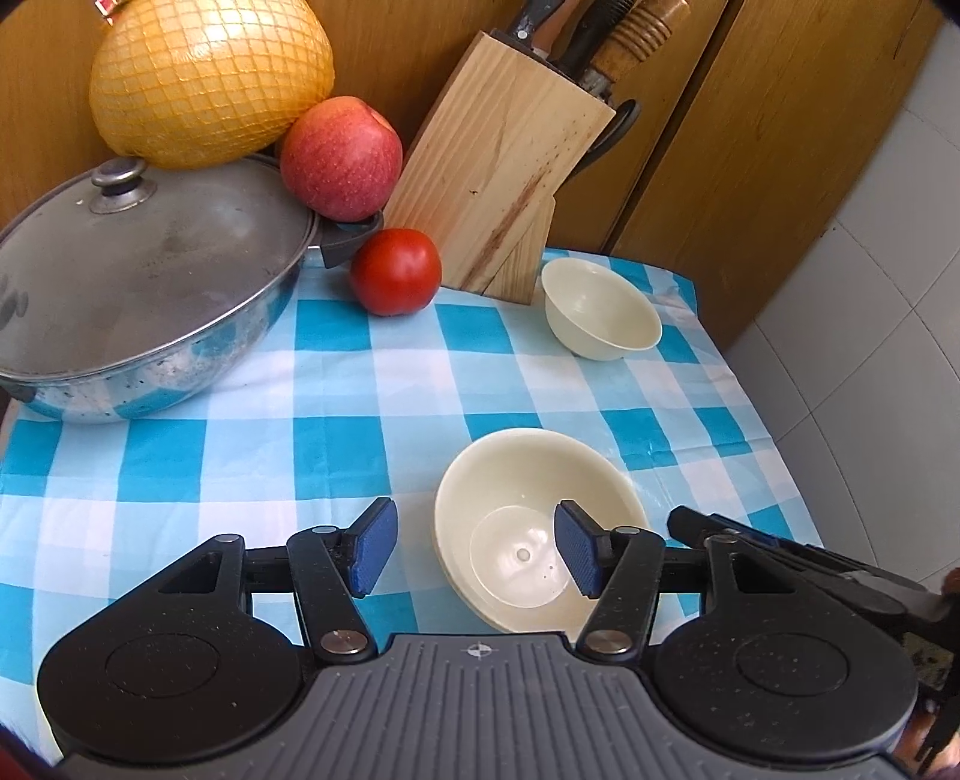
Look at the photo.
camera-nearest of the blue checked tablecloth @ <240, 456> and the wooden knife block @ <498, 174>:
blue checked tablecloth
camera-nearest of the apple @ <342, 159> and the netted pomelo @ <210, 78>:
netted pomelo
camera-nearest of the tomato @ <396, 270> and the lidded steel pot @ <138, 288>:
lidded steel pot
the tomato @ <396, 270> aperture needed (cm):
7
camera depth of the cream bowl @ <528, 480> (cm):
25
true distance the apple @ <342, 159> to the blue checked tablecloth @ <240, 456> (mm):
183
